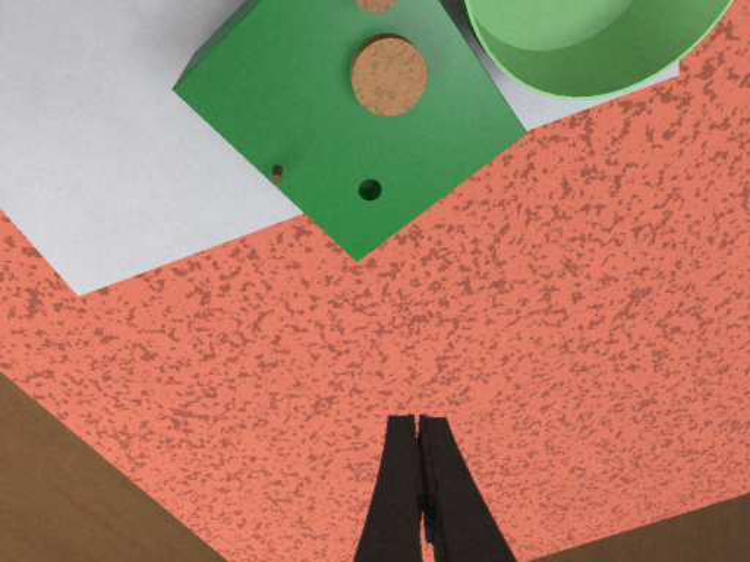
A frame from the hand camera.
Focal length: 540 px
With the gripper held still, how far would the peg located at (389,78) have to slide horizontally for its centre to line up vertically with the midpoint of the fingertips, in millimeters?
35 mm
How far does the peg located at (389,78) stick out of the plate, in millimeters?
10 mm
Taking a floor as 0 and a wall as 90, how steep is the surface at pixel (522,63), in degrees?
79 degrees
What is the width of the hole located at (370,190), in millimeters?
12 mm
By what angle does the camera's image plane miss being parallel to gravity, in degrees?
54 degrees
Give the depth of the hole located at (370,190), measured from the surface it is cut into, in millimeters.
15 mm
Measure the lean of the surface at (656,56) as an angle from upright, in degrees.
4 degrees
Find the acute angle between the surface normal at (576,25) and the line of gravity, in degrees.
0 degrees
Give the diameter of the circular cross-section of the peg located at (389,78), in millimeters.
33 mm
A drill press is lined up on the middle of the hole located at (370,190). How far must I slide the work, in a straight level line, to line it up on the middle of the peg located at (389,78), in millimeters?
58 mm
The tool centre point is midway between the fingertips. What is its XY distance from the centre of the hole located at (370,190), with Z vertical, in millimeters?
29 mm
